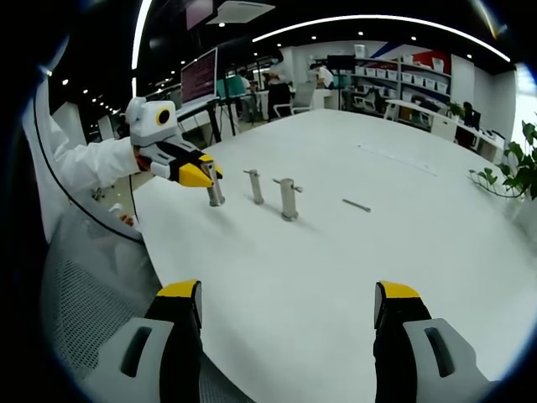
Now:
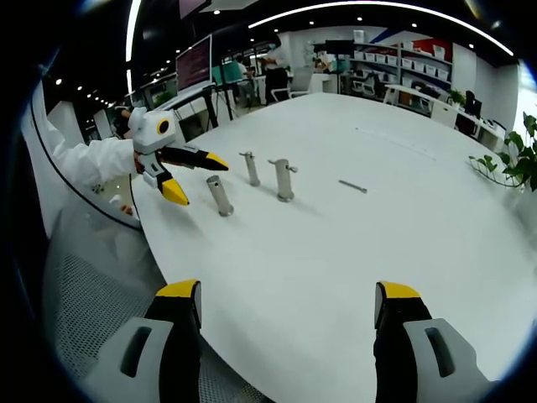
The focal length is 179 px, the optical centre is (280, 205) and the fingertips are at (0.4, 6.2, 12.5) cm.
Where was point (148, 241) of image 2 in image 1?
[147, 252]
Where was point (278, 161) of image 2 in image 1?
[283, 180]
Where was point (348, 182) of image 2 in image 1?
[352, 201]
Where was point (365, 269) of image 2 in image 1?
[366, 285]
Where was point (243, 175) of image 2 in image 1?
[247, 192]
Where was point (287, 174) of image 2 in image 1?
[292, 193]
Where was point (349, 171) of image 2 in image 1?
[352, 190]
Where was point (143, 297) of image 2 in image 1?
[141, 307]
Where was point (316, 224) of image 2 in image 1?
[320, 243]
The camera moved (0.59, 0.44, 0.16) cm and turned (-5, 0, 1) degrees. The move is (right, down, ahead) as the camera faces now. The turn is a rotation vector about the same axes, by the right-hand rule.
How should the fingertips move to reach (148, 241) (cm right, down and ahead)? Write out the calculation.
Match in image 1: (147, 252)
Lens distortion: too large to triangulate
Estimated depth ≈ 24.7 cm
Right of the camera ≈ -23.4 cm
Down from the camera ≈ 6.3 cm
From the fingertips = (right, down, depth) − fingertips = (-23.4, 6.3, 24.7) − (0.4, 6.2, 12.5) = (-23.8, 0.1, 12.2) cm
If I closed now, would that point be between the fingertips? no
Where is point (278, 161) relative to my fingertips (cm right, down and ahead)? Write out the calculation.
Match in image 1: (283, 180)
Lens distortion: small
With the camera's turn undone = (283, 180) rotated by (5, 0, -1) degrees = (282, 164)
Parallax in x = 282 − 278 = 4 px, too small to triangulate
Estimated depth ≈ 24.2 cm
Right of the camera ≈ -0.2 cm
Down from the camera ≈ -6.1 cm
From the fingertips = (right, down, depth) − fingertips = (-0.2, -6.1, 24.2) − (0.4, 6.2, 12.5) = (-0.6, -12.3, 11.7) cm
If I closed now, would that point be between the fingertips? no
